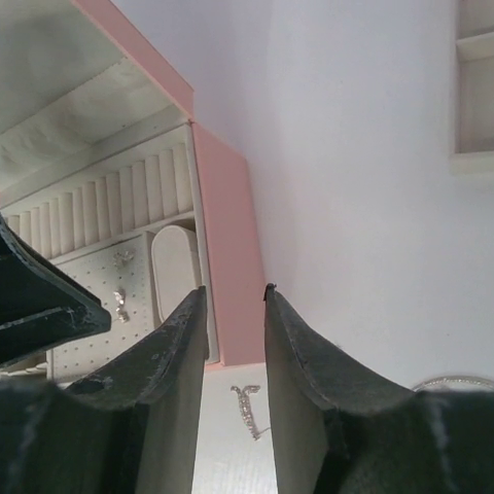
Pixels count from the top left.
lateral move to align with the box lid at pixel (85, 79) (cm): left: 10.3
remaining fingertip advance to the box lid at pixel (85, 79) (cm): 20.0
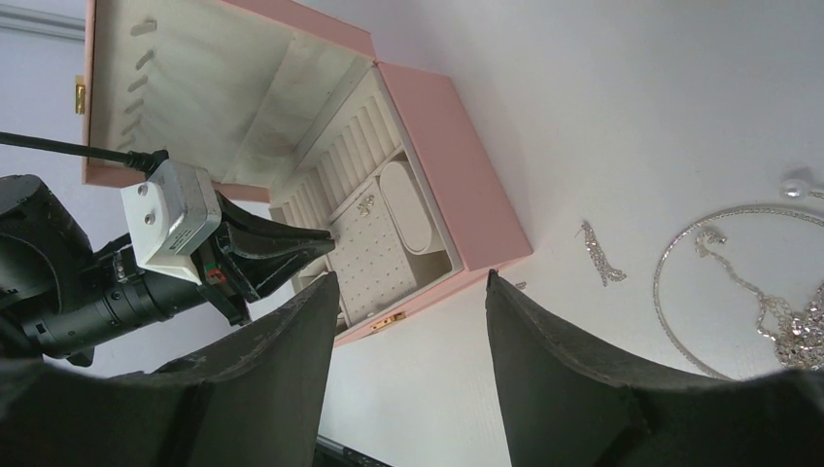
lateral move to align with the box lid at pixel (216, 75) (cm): left: 14.8
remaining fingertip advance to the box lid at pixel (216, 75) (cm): 20.9
